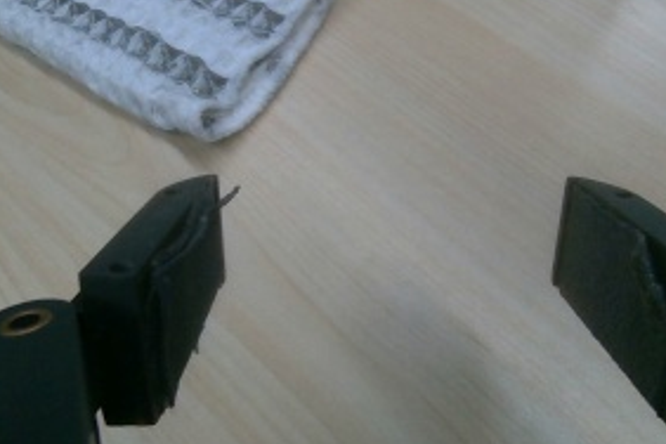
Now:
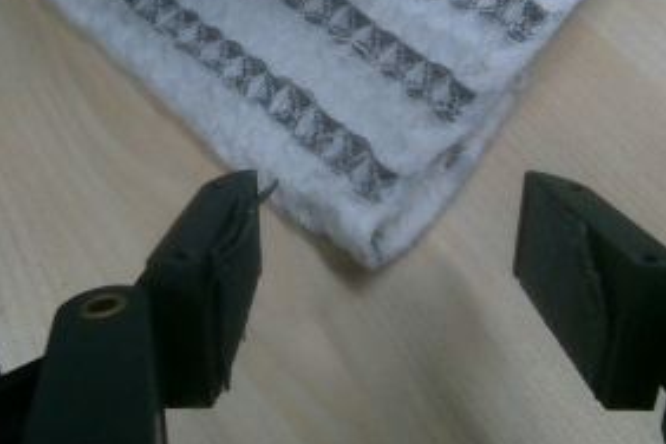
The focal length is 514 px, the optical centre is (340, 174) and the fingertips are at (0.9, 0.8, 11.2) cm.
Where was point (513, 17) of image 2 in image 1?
out of view
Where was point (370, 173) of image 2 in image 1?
[206, 81]
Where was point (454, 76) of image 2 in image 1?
[268, 7]
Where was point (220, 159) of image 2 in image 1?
[93, 93]
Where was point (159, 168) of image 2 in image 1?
[46, 110]
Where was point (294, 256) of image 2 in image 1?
[152, 149]
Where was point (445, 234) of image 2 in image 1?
[272, 119]
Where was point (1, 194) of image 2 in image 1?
out of view
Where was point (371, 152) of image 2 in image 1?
[205, 65]
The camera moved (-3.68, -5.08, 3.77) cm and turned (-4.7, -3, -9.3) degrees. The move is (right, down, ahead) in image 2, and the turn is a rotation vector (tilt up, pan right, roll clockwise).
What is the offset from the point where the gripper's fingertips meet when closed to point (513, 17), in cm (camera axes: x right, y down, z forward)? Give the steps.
Match in image 1: out of view, so can't triangulate
Depth ≈ 14.9 cm
Right of the camera = (x - centre x) · depth / focal length = (513 - 340) · 14.9 / 514 = 5.0 cm
Down from the camera = (y - centre y) · depth / focal length = (17 - 174) · 14.9 / 514 = -4.6 cm
Offset = (right, down, depth) - fingertips = (5.0, -4.6, 14.9) - (0.9, 0.8, 11.2) = (4.1, -5.4, 3.7) cm
Would the fingertips close on that exact spot? no
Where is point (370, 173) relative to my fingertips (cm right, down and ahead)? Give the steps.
Match in image 1: (206, 81)
Lens distortion: small
Without the rotation = (206, 81) rotated by (4.7, 3, 9.3) degrees = (252, 20)
Disparity in y = 20 - 173 = -153 px
Pixels from centre = 20 - 174 = -154 px
Depth = (focal length · move down - pixels from centre · move ahead) / disparity = (514 · (-5.08) - (-154) · 3.77) / (-153) = (-2611.12 - (-580.58)) / (-153) = -2030.54 / (-153) = 13.3 cm
Right of the camera = (x - centre x) · depth / focal length = (370 - 340) · 13.3 / 514 = 0.8 cm
Down from the camera = (y - centre y) · depth / focal length = (173 - 174) · 13.3 / 514 = 0.0 cm
Offset = (right, down, depth) - fingertips = (0.8, 0.0, 13.3) - (0.9, 0.8, 11.2) = (-0.1, -0.8, 2.1) cm
Would the fingertips close on that exact spot? no
